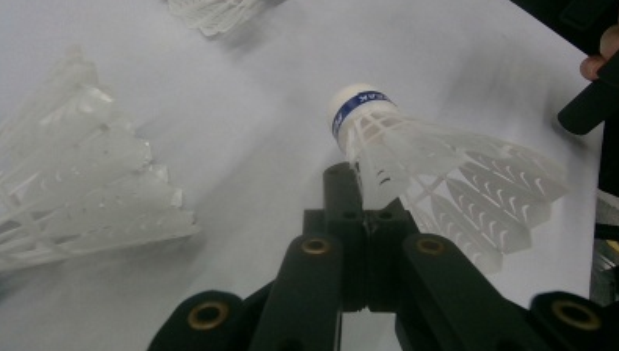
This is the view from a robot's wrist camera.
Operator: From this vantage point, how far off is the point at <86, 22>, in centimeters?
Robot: Its depth is about 16.7 cm.
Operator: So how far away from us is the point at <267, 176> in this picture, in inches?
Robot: 6.1 in.
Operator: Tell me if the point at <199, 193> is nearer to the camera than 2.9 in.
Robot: no
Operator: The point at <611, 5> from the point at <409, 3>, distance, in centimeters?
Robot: About 13.4 cm apart.
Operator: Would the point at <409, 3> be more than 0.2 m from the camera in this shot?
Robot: yes
